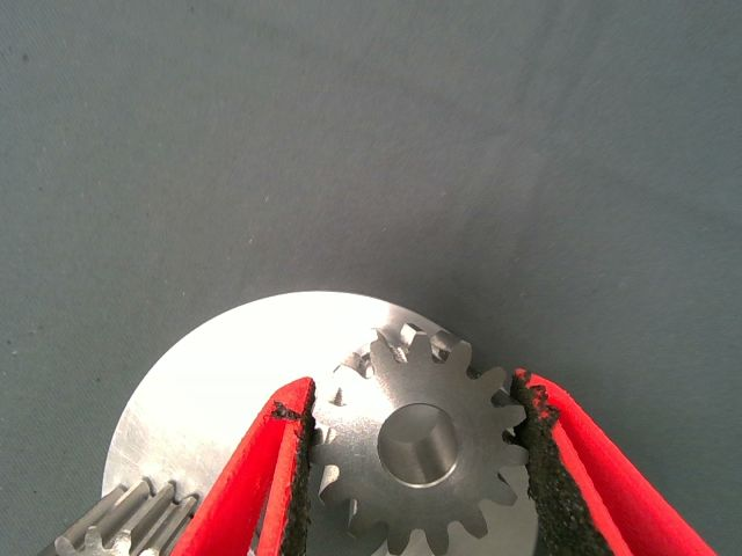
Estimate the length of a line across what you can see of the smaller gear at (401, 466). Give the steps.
Real span ~ 3.5 cm
Edges: (351, 532), (470, 377)
Span in the image = sqrt((470 - 351)**2 + (532 - 377)**2) = 195 px
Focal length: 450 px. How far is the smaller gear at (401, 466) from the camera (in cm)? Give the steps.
Distance from the camera = focal length * real span / span in the image = 450 * 3.5 / 195 = 8.1 cm
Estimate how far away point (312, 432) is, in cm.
8.2
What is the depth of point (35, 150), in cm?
13.5
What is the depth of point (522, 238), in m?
0.146
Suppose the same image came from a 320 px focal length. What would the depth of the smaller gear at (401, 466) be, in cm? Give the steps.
Distance from the camera = focal length * real span / span in the image = 320 * 3.5 / 195 = 5.7 cm
